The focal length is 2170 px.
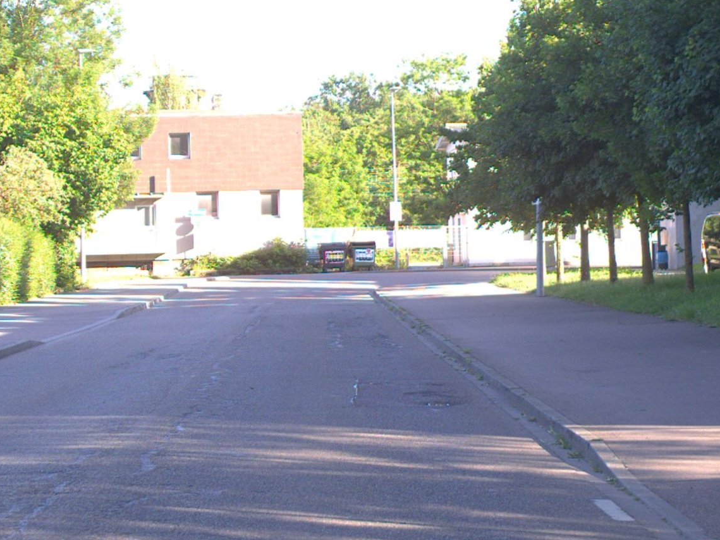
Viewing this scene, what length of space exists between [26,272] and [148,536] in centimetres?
4879

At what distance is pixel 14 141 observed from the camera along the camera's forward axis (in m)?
71.0

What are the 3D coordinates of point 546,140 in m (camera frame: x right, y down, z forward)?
(3.93, -2.71, 45.60)

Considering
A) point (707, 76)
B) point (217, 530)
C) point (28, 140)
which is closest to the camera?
point (217, 530)

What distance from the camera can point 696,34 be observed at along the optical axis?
27305 mm

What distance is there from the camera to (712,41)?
26.9 metres

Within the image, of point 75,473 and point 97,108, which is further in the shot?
point 97,108

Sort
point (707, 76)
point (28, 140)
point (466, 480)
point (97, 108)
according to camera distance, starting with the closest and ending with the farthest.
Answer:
point (466, 480), point (707, 76), point (28, 140), point (97, 108)

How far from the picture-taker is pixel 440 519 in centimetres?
1121

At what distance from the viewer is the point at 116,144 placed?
233ft

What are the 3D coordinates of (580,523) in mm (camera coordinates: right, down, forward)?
(1135, 1294, 11174)

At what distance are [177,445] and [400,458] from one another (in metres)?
1.64

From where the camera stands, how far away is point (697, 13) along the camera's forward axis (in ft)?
89.6

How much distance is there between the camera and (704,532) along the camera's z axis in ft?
36.2

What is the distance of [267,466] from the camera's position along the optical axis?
44.6 feet

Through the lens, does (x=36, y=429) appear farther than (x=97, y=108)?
No

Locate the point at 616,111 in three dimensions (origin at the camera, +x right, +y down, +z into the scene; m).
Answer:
(4.40, -2.70, 37.11)

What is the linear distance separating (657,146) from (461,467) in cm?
2326

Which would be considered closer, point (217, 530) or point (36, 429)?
point (217, 530)

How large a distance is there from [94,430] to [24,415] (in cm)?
177

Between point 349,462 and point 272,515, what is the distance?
257cm

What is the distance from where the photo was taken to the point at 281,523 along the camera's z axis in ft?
36.0

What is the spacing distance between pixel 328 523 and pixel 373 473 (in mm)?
2325
